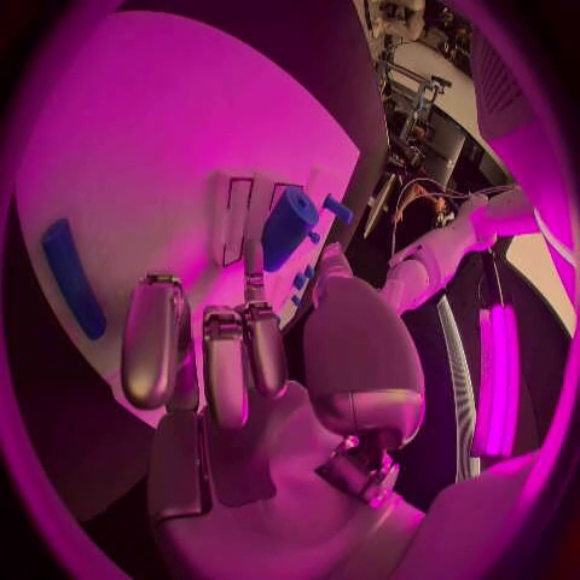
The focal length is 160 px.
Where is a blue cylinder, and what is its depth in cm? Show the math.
Pixel: (289, 225)
Edges: (267, 221), (304, 239)
Size in the image = √((304 − 267)² + (239 − 221)²) = 41 px
Real size ≈ 3.1 cm
Distance from the camera = focal length × real size ÷ size in the image = 160 × 3.1 ÷ 41 = 12.1 cm
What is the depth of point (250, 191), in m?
0.099
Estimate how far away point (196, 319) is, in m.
0.134
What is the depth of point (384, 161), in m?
0.474
